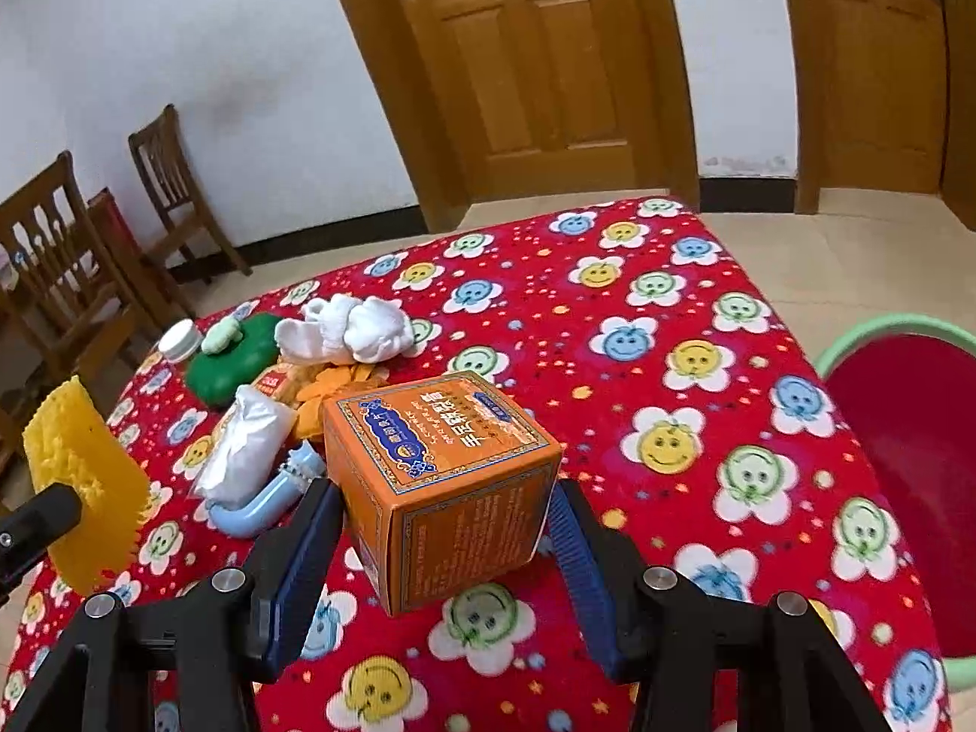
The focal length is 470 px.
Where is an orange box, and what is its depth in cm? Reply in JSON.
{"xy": [441, 479], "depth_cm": 9.8}
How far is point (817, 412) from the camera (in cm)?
16.6
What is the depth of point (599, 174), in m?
1.524
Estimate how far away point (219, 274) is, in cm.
218.9
